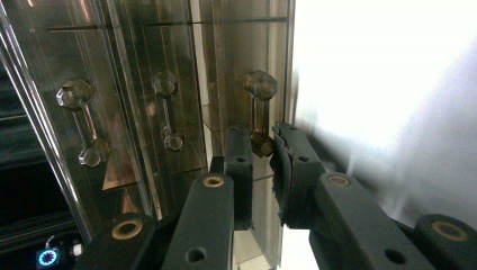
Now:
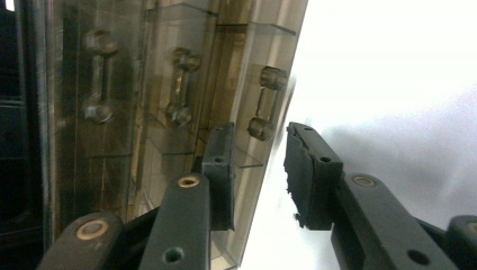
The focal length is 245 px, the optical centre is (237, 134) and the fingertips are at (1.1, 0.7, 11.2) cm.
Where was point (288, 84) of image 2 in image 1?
[292, 83]
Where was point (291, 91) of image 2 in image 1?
[296, 90]
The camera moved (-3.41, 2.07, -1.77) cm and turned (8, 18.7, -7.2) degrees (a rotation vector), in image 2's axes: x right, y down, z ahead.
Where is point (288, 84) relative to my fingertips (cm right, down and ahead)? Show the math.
In image 1: (292, 83)
Lens distortion: small
Corrected for the turn = (292, 83) rotated by (-8, -18.7, 7.2) degrees = (214, 121)
Parallax in x = 214 − 288 = -74 px
Pixels from centre = 214 − 237 = -23 px
Depth = (focal length × move right − pixels from centre × move ahead) / parallax = (245 × (-3.41) − (-23) × (-1.77)) / (-74) = (-835.45 − 40.71) / (-74) = -876.16 / (-74) = 11.8 cm
Right of the camera = (x − centre x) × depth / focal length = (288 − 237) × 11.8 / 245 = 2.5 cm
Down from the camera = (y − centre y) × depth / focal length = (84 − 134) × 11.8 / 245 = -2.4 cm
From the fingertips = (right, down, depth) − fingertips = (2.5, -2.4, 11.8) − (1.1, 0.7, 11.2) = (1.4, -3.1, 0.6) cm
If I closed now, would that point be between the fingertips? no
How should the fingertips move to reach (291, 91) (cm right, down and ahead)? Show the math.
In image 1: (296, 90)
Lens distortion: small
Corrected for the turn = (296, 90) rotated by (-8, -18.7, 7.2) degrees = (217, 128)
Parallax in x = 217 − 291 = -74 px
Pixels from centre = 217 − 237 = -20 px
Depth = (focal length × move right − pixels from centre × move ahead) / parallax = (245 × (-3.41) − (-20) × (-1.77)) / (-74) = (-835.45 − 35.4) / (-74) = -870.85 / (-74) = 11.8 cm
Right of the camera = (x − centre x) × depth / focal length = (291 − 237) × 11.8 / 245 = 2.6 cm
Down from the camera = (y − centre y) × depth / focal length = (91 − 134) × 11.8 / 245 = -2.1 cm
From the fingertips = (right, down, depth) − fingertips = (2.6, -2.1, 11.8) − (1.1, 0.7, 11.2) = (1.5, -2.8, 0.6) cm
If I closed now, would that point be between the fingertips? no
